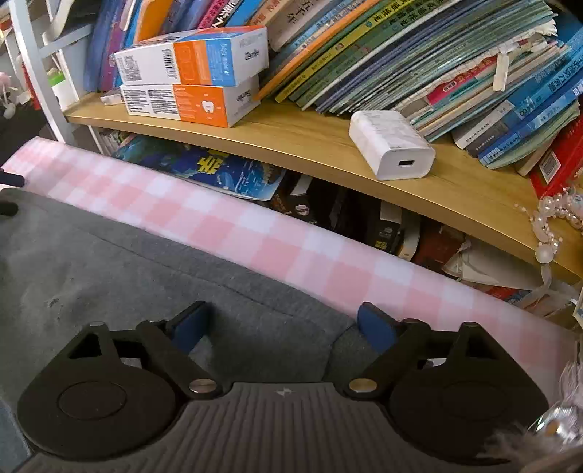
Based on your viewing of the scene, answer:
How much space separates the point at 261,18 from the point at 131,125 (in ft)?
0.56

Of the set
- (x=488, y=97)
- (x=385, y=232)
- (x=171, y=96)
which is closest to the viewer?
(x=488, y=97)

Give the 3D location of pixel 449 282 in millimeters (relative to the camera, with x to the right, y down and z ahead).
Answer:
(117, 28, 163)

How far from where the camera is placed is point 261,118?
0.705 feet

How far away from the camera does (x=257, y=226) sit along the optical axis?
19.7cm

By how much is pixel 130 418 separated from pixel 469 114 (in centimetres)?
24.7

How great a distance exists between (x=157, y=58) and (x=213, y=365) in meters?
0.23

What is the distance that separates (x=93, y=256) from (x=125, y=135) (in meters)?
0.26

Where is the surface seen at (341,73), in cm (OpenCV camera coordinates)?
(4.7, -13.1, 17.9)

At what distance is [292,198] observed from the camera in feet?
1.04

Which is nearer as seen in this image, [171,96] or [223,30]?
[223,30]

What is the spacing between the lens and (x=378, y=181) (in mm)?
167

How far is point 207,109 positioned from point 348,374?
21.2cm

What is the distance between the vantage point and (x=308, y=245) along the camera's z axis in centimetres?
18.6

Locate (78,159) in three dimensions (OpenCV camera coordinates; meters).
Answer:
(-0.269, -0.109, 0.276)

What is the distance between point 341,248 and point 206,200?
114 millimetres

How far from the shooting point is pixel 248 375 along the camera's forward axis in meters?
0.12

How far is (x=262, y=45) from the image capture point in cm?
17.6

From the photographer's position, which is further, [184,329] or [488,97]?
[488,97]

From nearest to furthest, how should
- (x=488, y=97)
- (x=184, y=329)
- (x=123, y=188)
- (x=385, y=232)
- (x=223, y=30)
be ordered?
1. (x=184, y=329)
2. (x=488, y=97)
3. (x=223, y=30)
4. (x=123, y=188)
5. (x=385, y=232)

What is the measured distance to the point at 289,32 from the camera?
0.17 meters

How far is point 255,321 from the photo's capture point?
14.2 centimetres
